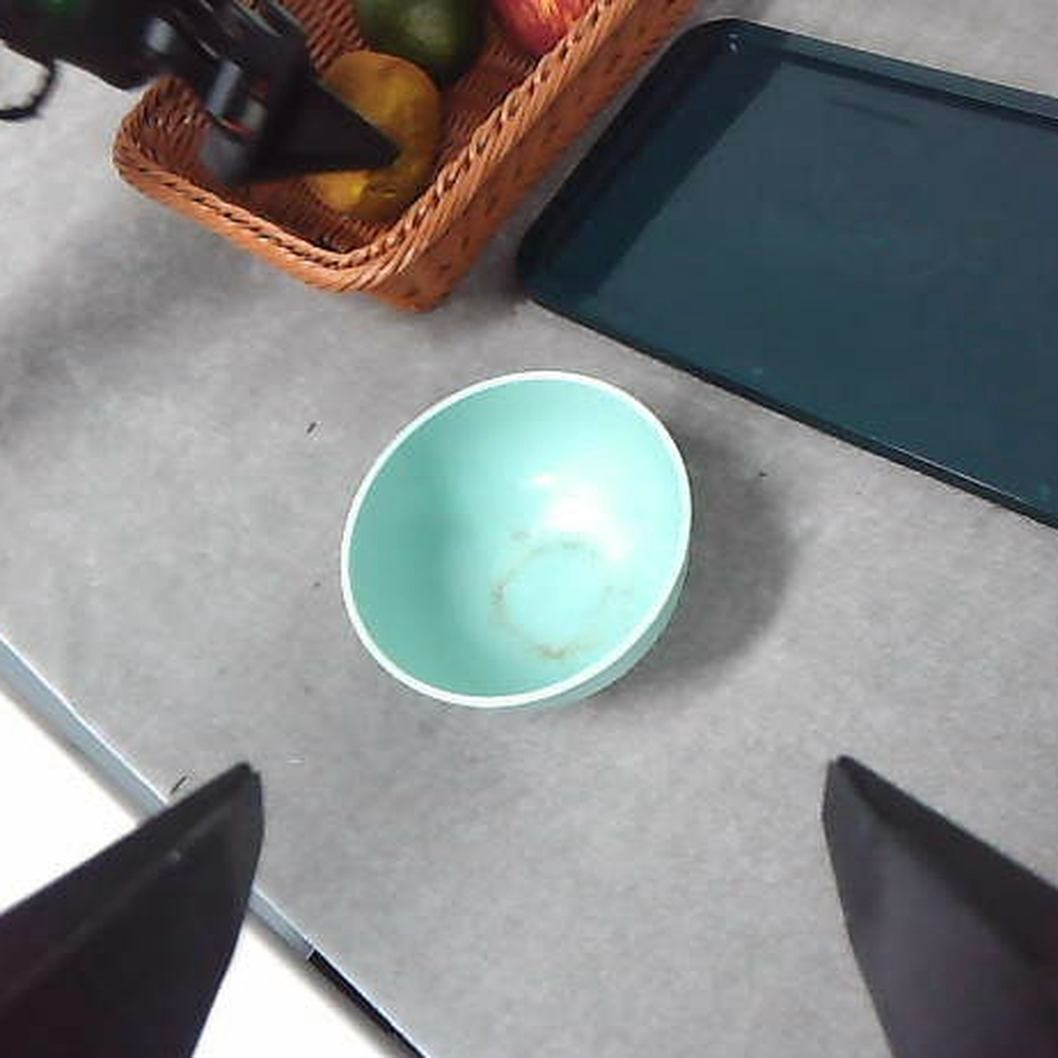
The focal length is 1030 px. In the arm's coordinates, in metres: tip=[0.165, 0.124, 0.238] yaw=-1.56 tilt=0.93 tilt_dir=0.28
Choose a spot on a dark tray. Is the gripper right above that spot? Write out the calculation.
Dark tray: at (914, 262)
Spot straight below the gripper: (785, 997)
Gap right in the image ≈ 0.077 m
Gap up in the image ≈ 0.253 m
Image right, in the arm's axes = (cos(yaw), sin(yaw)) = (cos(-1.56), sin(-1.56)) = (0.011, -1.000)
Image up, in the arm's axes = (-sin(yaw), cos(yaw)) = (1.000, 0.011)
Move = gap right · image right + gap up · image up = 0.077 · (0.011, -1.000) + 0.253 · (1.000, 0.011) = (0.254, -0.074) m
New position = tip + move = (0.165, 0.124) + (0.254, -0.074) = (0.419, 0.050) m
Distance to move = √(0.254² + (-0.074)²) = 0.265 m
Lined up (within 0.02 m)? 0.265 ≥ 0.02, so no
